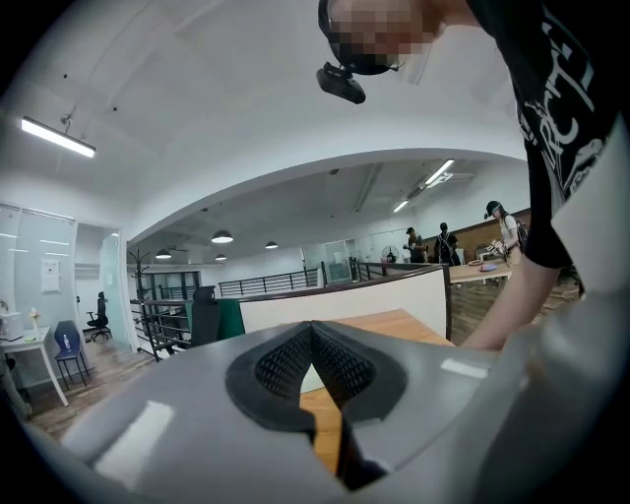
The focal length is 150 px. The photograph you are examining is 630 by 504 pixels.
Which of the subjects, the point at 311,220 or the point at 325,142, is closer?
the point at 325,142

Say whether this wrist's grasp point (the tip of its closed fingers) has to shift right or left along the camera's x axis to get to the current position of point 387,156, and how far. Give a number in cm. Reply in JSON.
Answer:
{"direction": "right", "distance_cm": 70.5}

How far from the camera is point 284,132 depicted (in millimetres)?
1289

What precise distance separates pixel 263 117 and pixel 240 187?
2.998ft

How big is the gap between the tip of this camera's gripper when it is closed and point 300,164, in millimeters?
1434

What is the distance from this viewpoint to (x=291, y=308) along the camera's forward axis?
1192 millimetres

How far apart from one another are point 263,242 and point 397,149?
5.263m

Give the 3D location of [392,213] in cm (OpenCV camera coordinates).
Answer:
(297.1, -149.1, 528.4)

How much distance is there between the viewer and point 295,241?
5.486m

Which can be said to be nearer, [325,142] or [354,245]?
[325,142]

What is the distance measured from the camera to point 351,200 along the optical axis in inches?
184.69

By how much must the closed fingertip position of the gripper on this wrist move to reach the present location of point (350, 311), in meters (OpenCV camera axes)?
(0.280, 0.436, 1.032)

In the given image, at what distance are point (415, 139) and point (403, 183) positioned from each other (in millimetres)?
3290

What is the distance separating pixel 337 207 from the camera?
5054 millimetres

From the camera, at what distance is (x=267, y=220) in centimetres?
501.9

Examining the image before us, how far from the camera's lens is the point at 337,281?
19.081 ft

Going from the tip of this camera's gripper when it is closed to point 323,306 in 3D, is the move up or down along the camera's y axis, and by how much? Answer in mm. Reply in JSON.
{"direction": "down", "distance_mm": 397}

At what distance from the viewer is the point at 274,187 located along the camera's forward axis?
337.0 centimetres

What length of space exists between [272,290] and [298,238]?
8.462 feet

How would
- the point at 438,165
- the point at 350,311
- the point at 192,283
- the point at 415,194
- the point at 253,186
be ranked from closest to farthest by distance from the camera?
the point at 350,311 → the point at 253,186 → the point at 438,165 → the point at 415,194 → the point at 192,283

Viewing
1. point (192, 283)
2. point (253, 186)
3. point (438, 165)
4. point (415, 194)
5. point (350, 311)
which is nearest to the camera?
point (350, 311)

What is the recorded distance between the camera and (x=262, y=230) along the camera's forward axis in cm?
553.5

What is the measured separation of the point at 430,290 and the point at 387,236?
471.7 centimetres

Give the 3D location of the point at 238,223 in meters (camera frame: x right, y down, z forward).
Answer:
(-2.629, -0.948, 4.720)

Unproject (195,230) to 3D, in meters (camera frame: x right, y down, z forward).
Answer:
(-4.009, -0.694, 4.155)

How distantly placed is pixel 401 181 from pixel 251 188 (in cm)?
414.9

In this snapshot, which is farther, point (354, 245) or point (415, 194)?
point (354, 245)
